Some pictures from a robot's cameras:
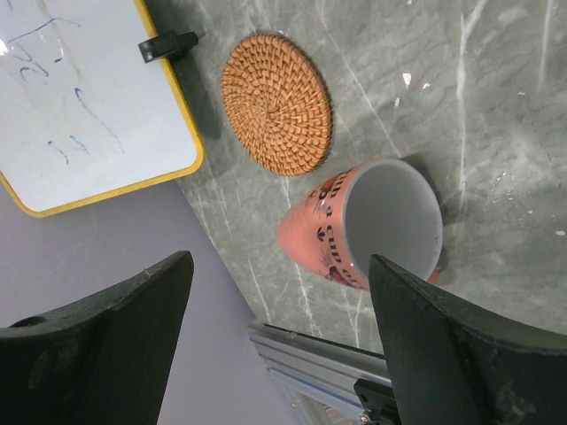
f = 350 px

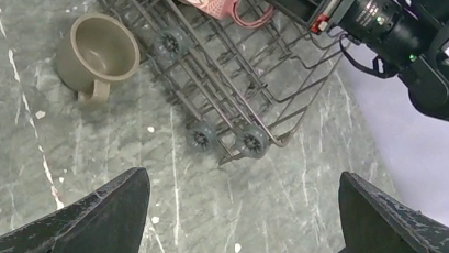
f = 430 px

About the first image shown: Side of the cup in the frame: right.
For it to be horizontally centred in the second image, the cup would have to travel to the right.
